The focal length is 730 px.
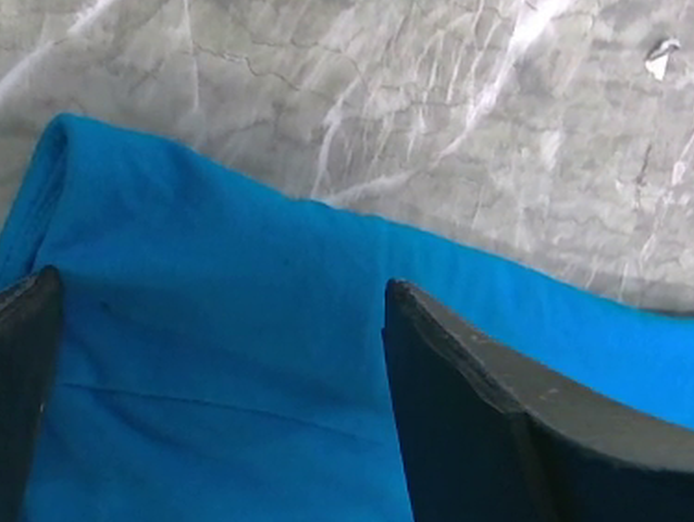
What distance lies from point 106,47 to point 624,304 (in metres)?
0.177

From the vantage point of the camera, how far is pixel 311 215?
6.48 inches

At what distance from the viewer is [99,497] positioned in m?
0.159

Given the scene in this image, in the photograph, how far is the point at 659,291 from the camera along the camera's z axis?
24.9cm

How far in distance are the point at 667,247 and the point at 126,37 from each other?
0.183m

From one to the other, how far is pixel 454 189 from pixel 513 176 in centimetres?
2.0

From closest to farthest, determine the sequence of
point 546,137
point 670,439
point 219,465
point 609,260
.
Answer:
point 670,439 → point 219,465 → point 546,137 → point 609,260

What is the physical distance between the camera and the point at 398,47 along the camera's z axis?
0.185 metres

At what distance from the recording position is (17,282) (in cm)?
13.4

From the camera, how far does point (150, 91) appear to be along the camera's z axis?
15.7 centimetres

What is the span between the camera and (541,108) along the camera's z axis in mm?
211

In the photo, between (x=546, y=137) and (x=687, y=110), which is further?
(x=687, y=110)

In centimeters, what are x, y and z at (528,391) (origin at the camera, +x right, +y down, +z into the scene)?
(2.2, 1.6, 9.3)

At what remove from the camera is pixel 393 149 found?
0.626 ft

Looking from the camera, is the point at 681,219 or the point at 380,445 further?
the point at 681,219

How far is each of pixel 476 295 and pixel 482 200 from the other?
2.9cm

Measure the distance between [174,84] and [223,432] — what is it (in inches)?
3.22

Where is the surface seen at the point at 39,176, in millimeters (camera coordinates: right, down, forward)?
(-62, -17, 140)

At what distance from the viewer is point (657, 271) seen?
247 millimetres

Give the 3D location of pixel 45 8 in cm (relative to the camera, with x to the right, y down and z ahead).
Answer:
(-6.3, -5.3, 14.2)

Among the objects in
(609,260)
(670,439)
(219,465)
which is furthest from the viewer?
(609,260)

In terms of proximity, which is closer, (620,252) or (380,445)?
(380,445)

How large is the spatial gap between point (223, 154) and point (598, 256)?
0.126 meters
